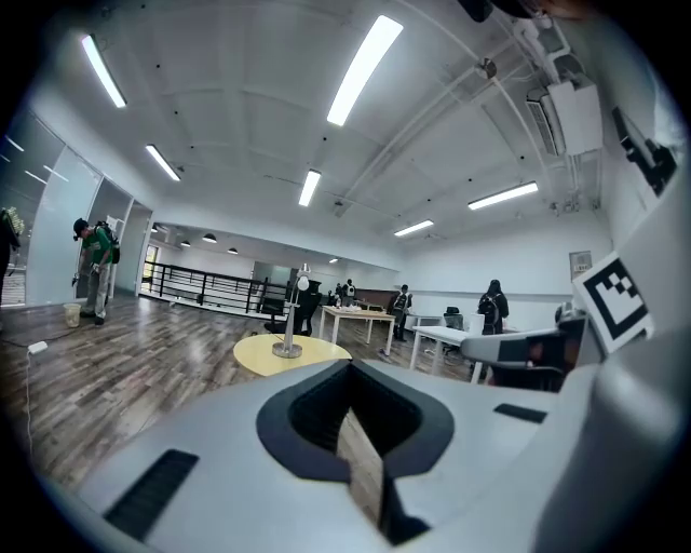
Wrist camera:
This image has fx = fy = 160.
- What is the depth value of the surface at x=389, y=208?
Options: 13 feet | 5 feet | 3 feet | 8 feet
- 13 feet
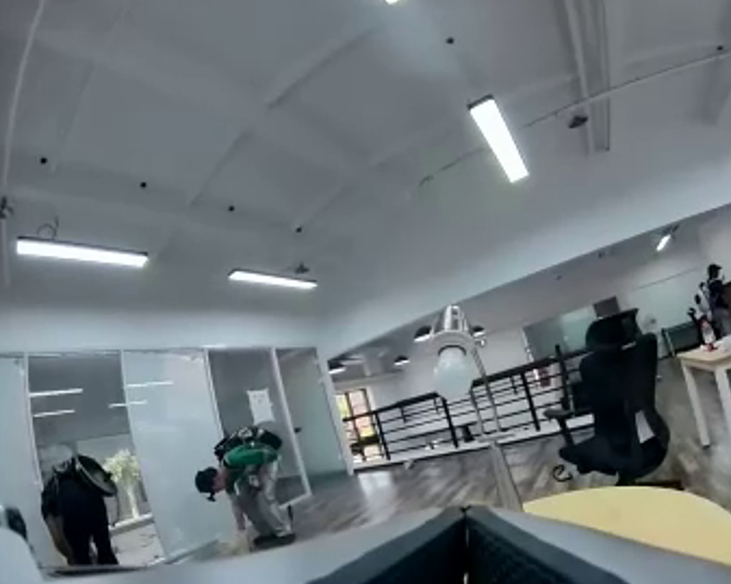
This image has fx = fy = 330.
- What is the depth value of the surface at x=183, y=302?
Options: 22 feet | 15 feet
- 15 feet
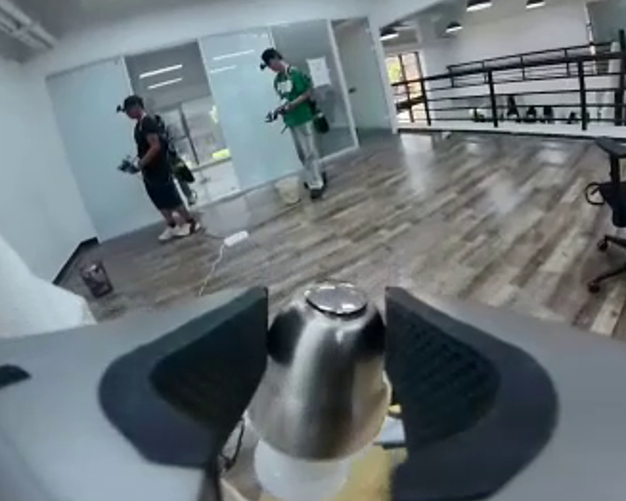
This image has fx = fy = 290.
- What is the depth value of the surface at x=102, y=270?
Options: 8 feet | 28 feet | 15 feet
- 8 feet
